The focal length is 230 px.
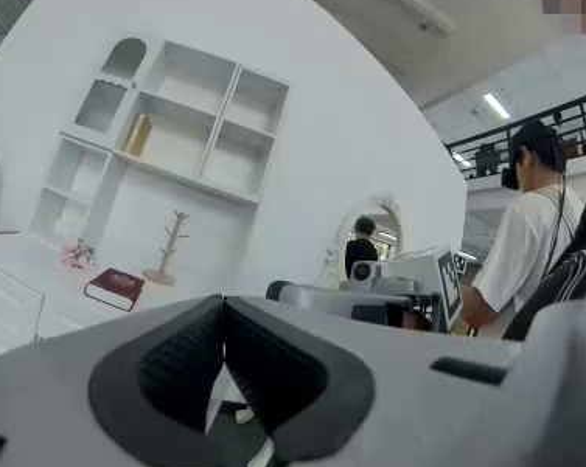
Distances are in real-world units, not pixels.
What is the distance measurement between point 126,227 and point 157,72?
854 millimetres

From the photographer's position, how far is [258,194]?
3.372ft

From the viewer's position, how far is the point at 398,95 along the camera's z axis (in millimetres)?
1729

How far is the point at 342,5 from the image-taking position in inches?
60.69

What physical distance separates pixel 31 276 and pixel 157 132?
0.935 m

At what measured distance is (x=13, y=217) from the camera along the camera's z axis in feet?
2.372

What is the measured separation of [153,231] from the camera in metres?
1.072

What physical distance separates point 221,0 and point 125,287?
188.7 centimetres

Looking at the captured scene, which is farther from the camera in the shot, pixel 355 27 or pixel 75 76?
pixel 355 27

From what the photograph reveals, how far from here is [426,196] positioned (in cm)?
185.0

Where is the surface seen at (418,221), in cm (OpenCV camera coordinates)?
(96.3, -6.7, 181.6)

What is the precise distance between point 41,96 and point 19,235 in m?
0.917

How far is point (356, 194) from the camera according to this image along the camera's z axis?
156.3cm

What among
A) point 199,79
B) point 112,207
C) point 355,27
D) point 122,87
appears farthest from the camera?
point 355,27

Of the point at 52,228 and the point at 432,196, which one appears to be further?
the point at 432,196

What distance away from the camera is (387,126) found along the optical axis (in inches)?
65.64

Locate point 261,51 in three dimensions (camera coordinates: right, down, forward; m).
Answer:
(-0.133, -1.168, 1.241)

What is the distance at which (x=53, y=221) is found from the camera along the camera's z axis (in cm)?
79.4

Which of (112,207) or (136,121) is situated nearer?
(136,121)

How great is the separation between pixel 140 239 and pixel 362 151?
1.492 m

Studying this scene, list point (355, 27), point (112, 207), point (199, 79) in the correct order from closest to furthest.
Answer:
point (112, 207) → point (199, 79) → point (355, 27)

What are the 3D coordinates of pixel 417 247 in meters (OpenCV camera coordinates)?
(0.943, 0.126, 1.822)

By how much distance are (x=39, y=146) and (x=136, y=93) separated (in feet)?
2.441
